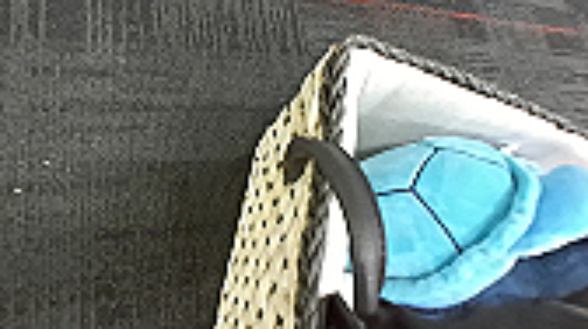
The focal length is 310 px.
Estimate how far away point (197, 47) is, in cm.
34.7
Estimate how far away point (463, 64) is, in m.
0.498
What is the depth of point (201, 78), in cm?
33.9
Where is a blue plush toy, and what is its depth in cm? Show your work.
Position in the image: (477, 215)
Edge pixels: (469, 140), (492, 282)
Span in the image = sqrt((492 - 469)^2 + (282 - 140)^2) = 144 px
Real span: about 8.7 cm
Distance = focal length * real span / span in the image = 310 * 8.7 / 144 = 18.7 cm
